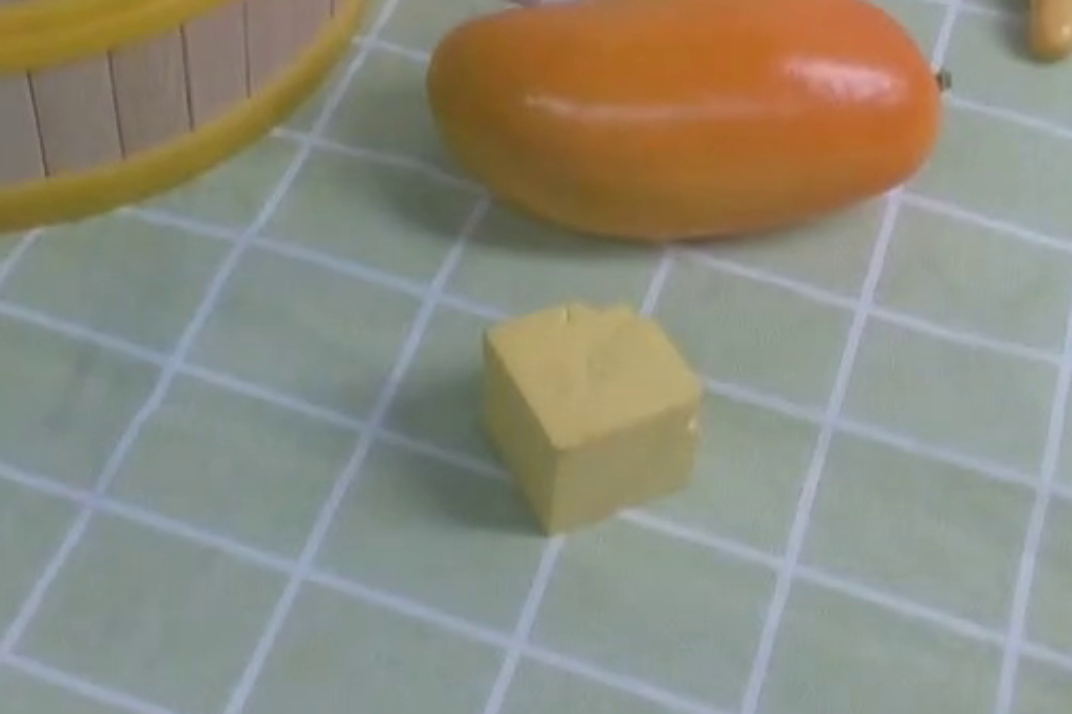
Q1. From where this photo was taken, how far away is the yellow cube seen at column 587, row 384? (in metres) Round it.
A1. 0.40 m

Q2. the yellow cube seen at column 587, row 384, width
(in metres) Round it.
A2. 0.05 m

